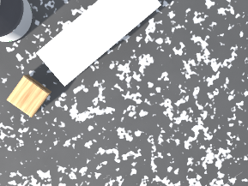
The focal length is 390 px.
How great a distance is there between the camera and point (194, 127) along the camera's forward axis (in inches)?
18.47

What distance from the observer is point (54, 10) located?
17.47 inches

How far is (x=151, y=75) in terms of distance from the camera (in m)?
0.460

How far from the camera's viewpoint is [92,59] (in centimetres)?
39.5

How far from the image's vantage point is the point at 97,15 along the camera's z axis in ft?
1.289

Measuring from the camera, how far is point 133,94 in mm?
459

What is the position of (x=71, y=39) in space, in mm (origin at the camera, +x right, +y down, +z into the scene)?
(-52, -54, 392)

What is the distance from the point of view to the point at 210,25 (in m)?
0.463

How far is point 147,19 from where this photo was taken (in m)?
0.455

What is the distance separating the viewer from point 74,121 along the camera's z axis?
0.454 meters
